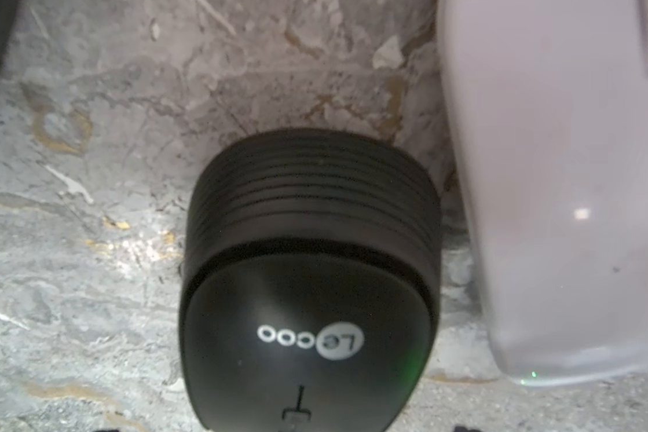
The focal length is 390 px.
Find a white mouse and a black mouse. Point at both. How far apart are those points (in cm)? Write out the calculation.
White mouse: at (628, 157), depth ≈ 6.2 cm
Black mouse: at (308, 318), depth ≈ 7.5 cm
Difference across the image ≈ 5.8 cm
Depth difference = 7.5 - 6.2 = 1.3 cm
Distance = √(difference across the image² + depth difference²) = √(5.8² + 1.3²) = 5.9 cm
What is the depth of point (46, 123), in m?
0.091
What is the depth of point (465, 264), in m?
0.105
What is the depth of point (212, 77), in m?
0.084
